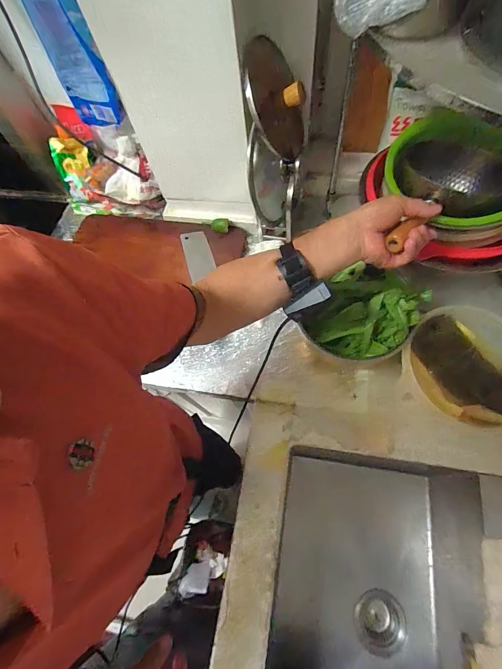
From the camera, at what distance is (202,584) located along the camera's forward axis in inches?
38.32

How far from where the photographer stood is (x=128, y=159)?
76.2 centimetres

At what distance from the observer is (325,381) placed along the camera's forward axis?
2.154 ft

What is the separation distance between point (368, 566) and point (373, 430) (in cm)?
39.5

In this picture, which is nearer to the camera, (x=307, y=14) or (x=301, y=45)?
(x=307, y=14)

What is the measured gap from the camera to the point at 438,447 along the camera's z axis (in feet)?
1.866

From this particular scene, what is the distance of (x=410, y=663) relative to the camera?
0.624 m

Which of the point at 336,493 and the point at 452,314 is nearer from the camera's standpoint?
the point at 452,314

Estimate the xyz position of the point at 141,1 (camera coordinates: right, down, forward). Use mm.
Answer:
(-160, -498, 468)

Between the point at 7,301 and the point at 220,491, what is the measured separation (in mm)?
1117

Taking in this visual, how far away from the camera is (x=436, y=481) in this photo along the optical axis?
73.2 centimetres

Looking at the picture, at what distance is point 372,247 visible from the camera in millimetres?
411

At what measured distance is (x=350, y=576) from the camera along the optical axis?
0.754 meters

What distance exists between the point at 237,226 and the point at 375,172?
34.5cm

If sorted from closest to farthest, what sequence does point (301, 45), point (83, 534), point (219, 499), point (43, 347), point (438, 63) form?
point (43, 347) → point (83, 534) → point (301, 45) → point (438, 63) → point (219, 499)

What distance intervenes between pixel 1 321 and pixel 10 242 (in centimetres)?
5.7

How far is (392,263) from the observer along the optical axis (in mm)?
435

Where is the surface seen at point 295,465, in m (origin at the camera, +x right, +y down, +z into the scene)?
(0.123, 0.342, 0.821)

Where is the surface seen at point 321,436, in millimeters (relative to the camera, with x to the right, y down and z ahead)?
(145, 201, 617)

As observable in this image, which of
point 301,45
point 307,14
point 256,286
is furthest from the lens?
point 301,45

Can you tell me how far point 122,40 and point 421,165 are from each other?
57.8 cm

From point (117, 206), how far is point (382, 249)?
0.742m

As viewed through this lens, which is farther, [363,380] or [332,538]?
[332,538]
